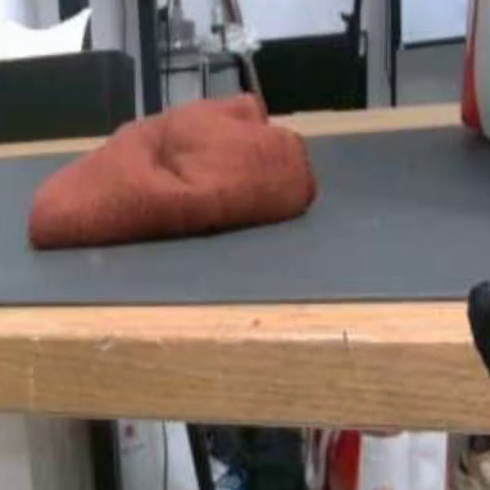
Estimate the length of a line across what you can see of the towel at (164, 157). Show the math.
Physical size ≈ 6.6 cm
Endpoints: (157, 114), (177, 237)
Size in pixels = √((177 - 157)² + (237 - 114)²) = 125 px
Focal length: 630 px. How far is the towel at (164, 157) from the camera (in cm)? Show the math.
Depth = focal length · physical size / size in pixels = 630 · 6.6 / 125 = 33.3 cm
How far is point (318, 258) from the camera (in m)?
0.256
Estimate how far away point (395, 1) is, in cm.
247.6
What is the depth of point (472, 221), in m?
0.287
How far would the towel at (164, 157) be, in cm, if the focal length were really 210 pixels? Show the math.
Depth = focal length · physical size / size in pixels = 210 · 6.6 / 125 = 11.1 cm
